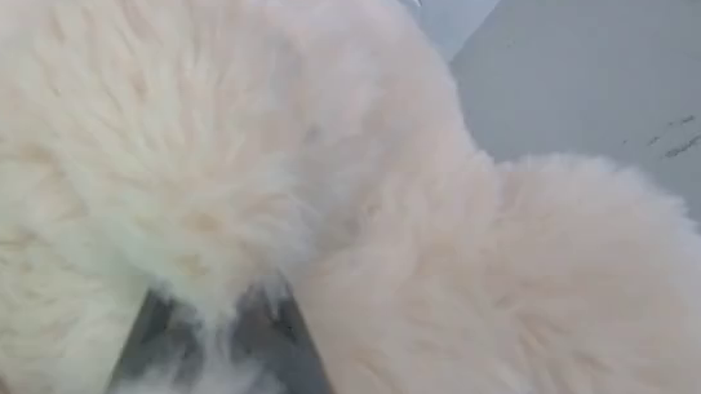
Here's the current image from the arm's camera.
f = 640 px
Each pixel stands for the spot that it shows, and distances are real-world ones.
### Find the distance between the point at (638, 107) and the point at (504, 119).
approx 113mm

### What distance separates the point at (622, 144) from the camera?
About 502mm from the camera.

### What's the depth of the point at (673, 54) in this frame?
Somewhere near 547mm.

